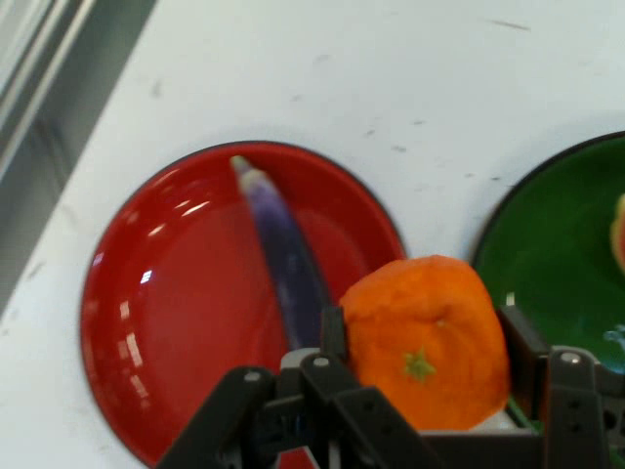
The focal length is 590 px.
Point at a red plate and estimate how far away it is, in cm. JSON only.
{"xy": [181, 310], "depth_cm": 45.0}
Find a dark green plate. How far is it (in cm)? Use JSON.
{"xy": [543, 253], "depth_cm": 39.3}
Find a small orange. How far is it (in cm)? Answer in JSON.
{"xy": [426, 342], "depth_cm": 16.3}
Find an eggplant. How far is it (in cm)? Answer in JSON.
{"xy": [300, 287], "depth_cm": 39.8}
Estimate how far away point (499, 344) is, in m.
0.16
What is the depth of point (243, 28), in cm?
50.4
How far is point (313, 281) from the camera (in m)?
0.40
